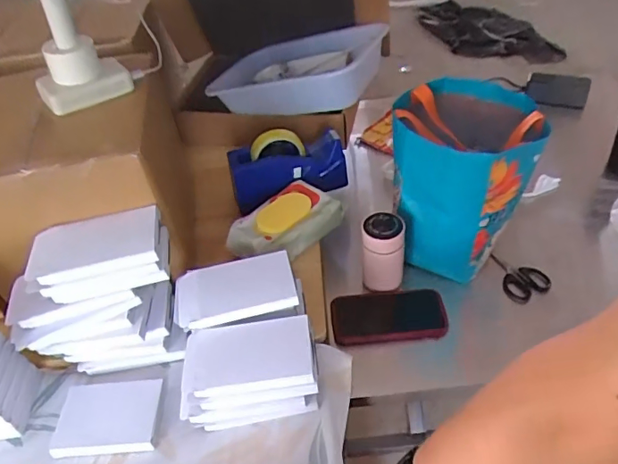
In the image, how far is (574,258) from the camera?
0.836 metres

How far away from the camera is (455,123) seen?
81.5cm

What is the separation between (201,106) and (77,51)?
1.277 feet

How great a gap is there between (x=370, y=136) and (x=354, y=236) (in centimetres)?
36.8

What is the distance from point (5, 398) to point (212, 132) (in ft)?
2.197

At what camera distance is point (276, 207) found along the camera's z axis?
0.809 m

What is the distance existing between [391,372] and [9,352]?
0.507 m

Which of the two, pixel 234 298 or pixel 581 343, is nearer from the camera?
pixel 581 343

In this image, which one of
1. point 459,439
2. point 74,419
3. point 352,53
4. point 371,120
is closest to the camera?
point 459,439

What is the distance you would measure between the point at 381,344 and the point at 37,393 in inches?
19.04

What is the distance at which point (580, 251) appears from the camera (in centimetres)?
85.1

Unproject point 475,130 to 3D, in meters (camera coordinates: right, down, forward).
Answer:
(0.275, -0.167, 0.825)

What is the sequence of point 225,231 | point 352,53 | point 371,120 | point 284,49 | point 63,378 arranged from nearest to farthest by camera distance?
point 63,378 → point 225,231 → point 352,53 → point 284,49 → point 371,120

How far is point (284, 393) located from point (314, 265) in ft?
0.835

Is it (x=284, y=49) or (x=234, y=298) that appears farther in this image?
(x=284, y=49)

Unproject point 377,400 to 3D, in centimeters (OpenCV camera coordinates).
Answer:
(9.7, 23.8, 70.6)

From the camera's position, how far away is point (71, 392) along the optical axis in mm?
651

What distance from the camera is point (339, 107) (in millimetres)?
1020

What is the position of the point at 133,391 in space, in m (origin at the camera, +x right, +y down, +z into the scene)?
(-0.229, 0.208, 0.652)

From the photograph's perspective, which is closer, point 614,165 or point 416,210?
point 416,210

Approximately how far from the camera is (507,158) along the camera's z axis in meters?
0.659

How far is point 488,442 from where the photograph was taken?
13.83 inches

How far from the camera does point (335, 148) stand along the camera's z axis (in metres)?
0.918
